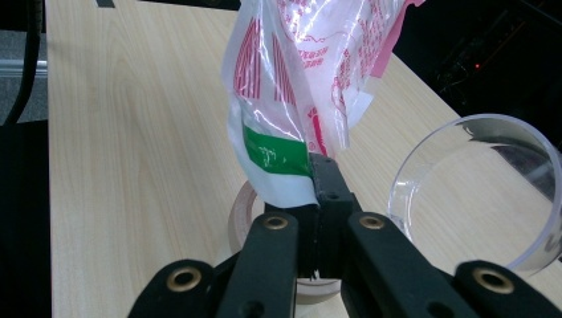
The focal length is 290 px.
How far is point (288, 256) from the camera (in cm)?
6.3
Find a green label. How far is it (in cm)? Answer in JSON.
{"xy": [275, 154], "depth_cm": 10.1}
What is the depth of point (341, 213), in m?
0.084
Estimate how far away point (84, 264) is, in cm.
19.7
